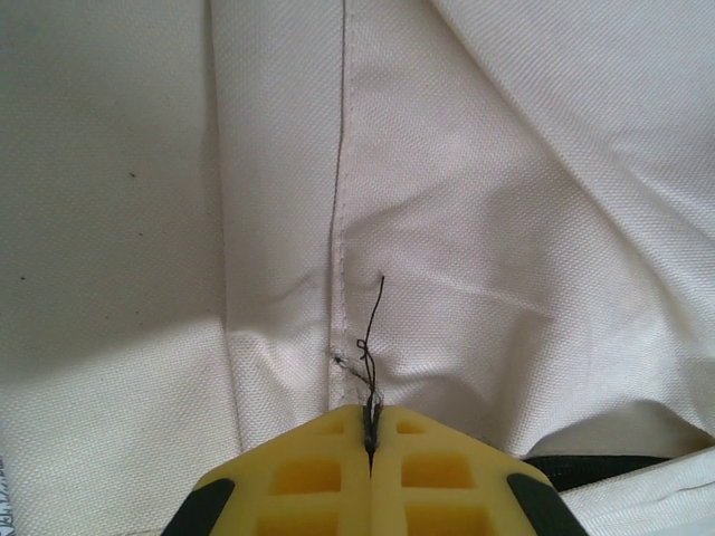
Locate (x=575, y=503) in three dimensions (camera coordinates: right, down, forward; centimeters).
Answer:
(6.0, 6.6, 12.1)

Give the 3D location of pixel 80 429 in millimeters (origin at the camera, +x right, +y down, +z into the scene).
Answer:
(-67, 38, 102)

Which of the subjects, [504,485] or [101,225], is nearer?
[504,485]

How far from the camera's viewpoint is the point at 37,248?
0.094m

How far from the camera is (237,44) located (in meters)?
0.089

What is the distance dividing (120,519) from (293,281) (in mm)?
75

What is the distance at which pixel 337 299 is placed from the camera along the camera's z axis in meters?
0.109

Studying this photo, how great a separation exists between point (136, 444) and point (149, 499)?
0.016m

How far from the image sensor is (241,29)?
8.8 centimetres

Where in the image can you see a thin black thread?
(365, 345)

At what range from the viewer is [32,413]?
0.321 feet

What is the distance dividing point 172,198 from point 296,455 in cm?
6.6

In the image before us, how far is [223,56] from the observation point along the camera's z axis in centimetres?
9.0

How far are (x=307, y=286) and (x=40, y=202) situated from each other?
0.060 m

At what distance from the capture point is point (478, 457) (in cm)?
6.8

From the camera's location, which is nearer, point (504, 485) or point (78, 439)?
point (504, 485)

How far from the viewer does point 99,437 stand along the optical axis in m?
0.104
